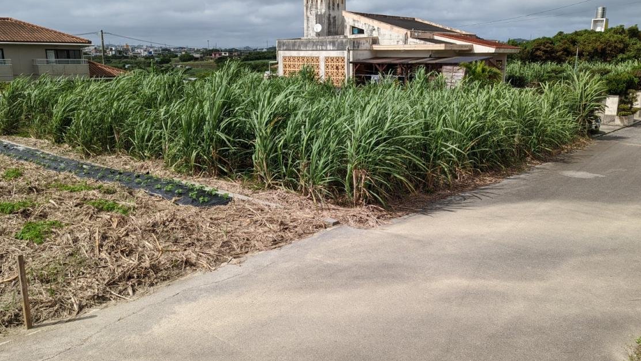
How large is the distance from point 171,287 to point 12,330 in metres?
1.17

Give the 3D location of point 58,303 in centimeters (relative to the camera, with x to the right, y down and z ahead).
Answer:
(-201, 94, 410)

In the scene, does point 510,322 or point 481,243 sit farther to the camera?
point 481,243

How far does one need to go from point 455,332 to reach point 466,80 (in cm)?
1018

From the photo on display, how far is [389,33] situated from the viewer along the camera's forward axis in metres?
29.4

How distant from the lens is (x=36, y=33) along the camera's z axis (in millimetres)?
37282

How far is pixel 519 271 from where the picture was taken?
474 centimetres

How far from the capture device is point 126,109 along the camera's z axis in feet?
31.9

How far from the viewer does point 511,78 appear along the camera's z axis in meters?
24.0

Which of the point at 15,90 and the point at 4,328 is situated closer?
the point at 4,328

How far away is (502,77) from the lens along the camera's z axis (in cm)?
2075

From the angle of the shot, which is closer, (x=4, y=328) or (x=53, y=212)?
(x=4, y=328)

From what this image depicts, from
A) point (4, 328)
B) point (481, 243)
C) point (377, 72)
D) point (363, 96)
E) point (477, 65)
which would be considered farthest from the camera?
point (377, 72)

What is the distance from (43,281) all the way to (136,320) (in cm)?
103

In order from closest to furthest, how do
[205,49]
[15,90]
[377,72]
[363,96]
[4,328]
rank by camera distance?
[4,328], [363,96], [15,90], [377,72], [205,49]

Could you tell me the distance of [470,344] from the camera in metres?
3.54

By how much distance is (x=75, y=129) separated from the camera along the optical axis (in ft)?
32.8

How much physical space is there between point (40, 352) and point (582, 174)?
8602 mm

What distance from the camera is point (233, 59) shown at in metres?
11.4

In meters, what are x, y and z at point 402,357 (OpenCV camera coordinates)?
(0.53, 1.14, 3.40)

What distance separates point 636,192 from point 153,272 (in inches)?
276

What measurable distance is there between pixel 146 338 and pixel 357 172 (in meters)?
3.49

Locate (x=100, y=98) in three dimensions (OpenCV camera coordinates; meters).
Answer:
(-4.30, -1.61, 10.38)
